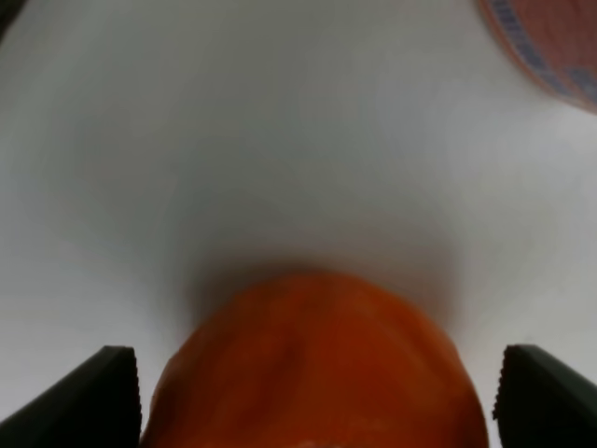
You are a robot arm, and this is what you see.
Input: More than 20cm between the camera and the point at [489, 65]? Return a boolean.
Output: false
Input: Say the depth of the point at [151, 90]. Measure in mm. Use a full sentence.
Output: From the viewpoint of this photo, the point at [151, 90] is 124mm away.
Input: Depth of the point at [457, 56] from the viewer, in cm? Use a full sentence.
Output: From the lens, the point at [457, 56] is about 12.1cm away.
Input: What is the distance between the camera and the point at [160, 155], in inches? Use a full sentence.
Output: In camera coordinates, the point at [160, 155] has a depth of 5.1in.
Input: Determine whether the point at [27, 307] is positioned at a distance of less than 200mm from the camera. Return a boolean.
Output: true
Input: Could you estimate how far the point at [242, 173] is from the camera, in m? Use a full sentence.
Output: The point at [242, 173] is at a depth of 0.130m.
